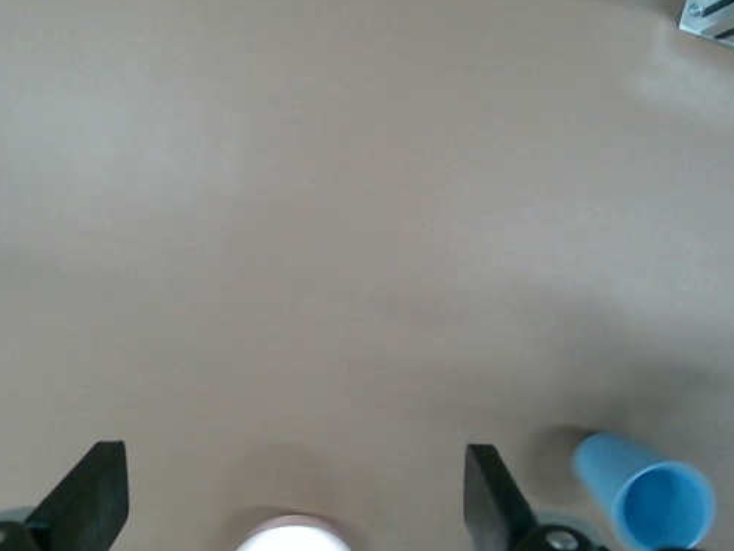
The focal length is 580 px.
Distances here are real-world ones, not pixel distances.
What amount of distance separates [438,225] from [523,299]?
11.2cm

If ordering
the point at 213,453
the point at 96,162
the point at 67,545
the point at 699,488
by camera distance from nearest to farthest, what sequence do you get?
the point at 67,545
the point at 699,488
the point at 96,162
the point at 213,453

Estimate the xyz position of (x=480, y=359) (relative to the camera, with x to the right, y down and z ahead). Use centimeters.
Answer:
(11.2, 8.3, 57.9)

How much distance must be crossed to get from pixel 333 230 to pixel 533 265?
0.20 meters

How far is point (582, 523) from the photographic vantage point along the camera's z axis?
596 mm

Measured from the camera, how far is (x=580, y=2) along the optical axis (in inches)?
21.76

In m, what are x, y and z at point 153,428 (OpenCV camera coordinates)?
(-0.211, 0.151, 0.557)

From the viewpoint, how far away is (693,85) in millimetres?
569

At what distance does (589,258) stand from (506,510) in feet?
1.64

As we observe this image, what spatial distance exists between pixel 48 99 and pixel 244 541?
1.551 ft

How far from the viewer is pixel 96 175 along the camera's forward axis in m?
0.53

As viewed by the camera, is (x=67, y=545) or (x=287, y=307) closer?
(x=67, y=545)

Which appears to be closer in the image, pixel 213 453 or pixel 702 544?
pixel 213 453

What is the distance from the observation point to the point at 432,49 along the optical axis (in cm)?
54.5

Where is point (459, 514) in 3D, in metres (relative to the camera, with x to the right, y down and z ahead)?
(0.093, 0.242, 0.593)

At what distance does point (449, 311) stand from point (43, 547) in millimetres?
484

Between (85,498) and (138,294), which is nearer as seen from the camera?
(85,498)

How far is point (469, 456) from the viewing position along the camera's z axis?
14.6 centimetres

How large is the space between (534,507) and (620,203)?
31.7 cm

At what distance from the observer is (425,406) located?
0.58 m

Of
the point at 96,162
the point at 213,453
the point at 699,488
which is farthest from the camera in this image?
the point at 213,453

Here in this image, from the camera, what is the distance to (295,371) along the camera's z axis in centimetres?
56.4

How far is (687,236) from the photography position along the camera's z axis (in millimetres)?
582
